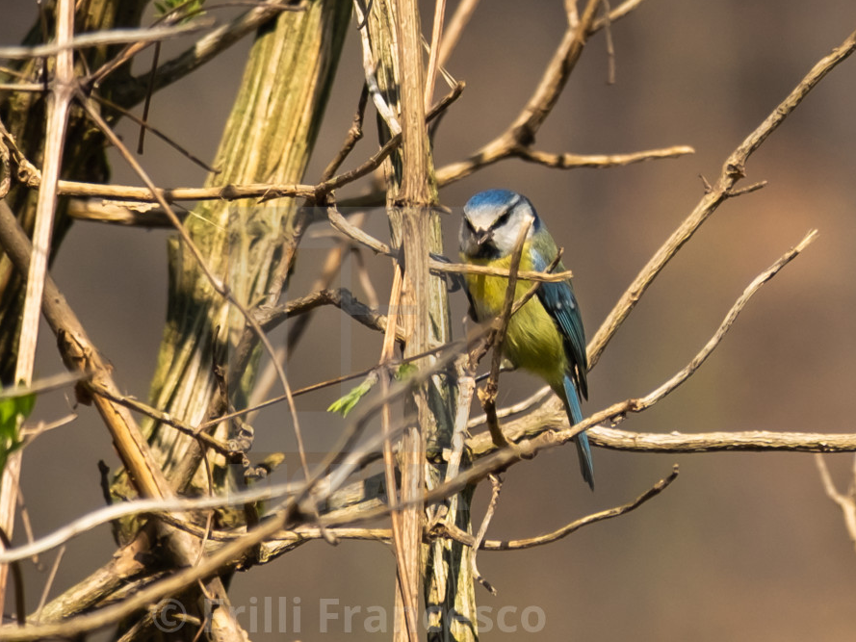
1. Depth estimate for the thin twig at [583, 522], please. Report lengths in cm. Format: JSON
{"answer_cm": 54.2}
